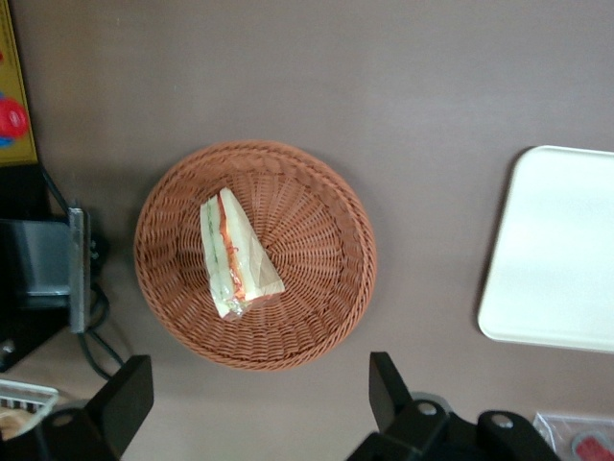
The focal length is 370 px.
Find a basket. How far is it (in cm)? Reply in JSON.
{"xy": [317, 299], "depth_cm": 49.2}
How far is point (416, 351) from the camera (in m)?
0.530
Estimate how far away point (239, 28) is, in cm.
43.0
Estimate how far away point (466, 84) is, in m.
0.439
